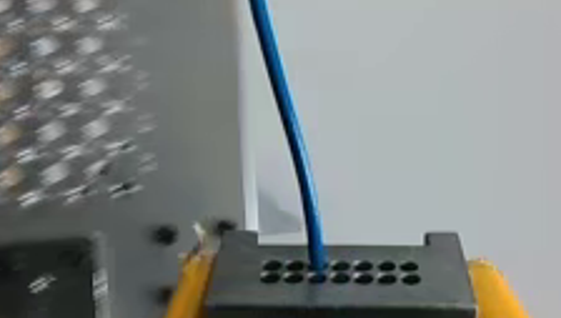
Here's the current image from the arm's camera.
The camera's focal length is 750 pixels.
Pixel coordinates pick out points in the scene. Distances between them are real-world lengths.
direct distance the spot at (279, 161)–the spot at (246, 93) ... 1.6 in
depth at the spot at (113, 61) ... 14.8 in
the spot at (191, 128) depth ... 15.1 in
camera-to-spot at (111, 53) distance ... 14.8 in
sensor-to-spot at (246, 93) distance ... 15.4 in
measured depth of the spot at (279, 161) ... 15.9 in
estimated depth of the spot at (386, 51) ... 16.1 in
